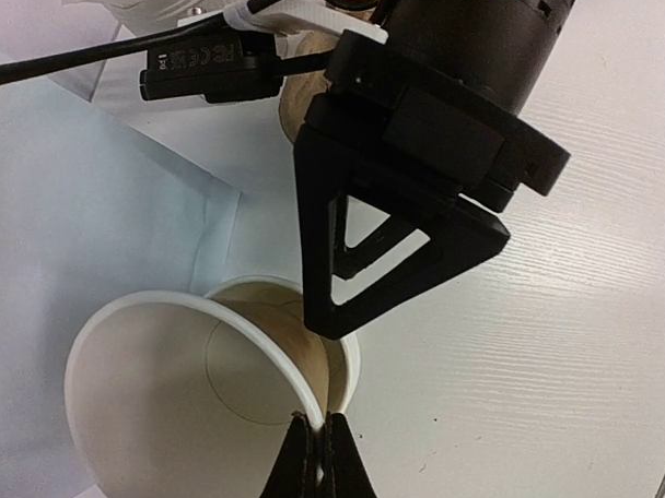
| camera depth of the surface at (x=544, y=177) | 0.081 meters. |
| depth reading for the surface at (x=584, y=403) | 0.252 meters. |
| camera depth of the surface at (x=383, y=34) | 0.097 meters. |
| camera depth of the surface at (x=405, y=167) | 0.092 meters. |
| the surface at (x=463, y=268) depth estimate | 0.106 meters. |
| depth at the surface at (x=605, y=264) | 0.260 meters. |
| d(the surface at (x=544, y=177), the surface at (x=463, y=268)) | 0.037 meters. |
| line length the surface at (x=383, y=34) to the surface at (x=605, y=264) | 0.284 meters. |
